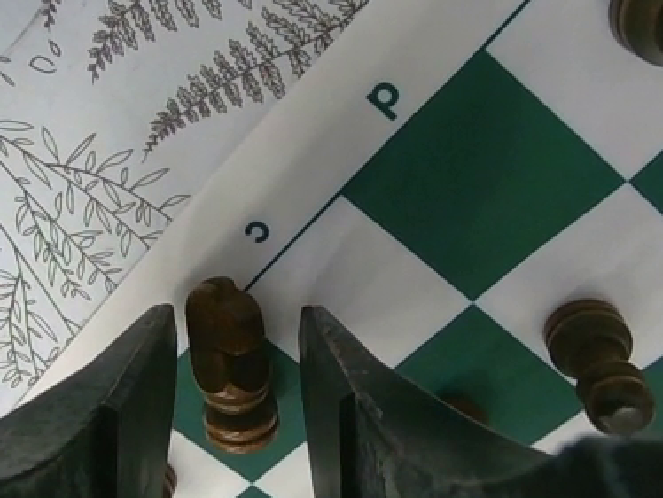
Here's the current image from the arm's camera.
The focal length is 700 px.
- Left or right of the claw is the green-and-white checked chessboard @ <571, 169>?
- right
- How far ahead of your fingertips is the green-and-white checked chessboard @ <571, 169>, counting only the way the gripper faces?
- around 0.9 centimetres
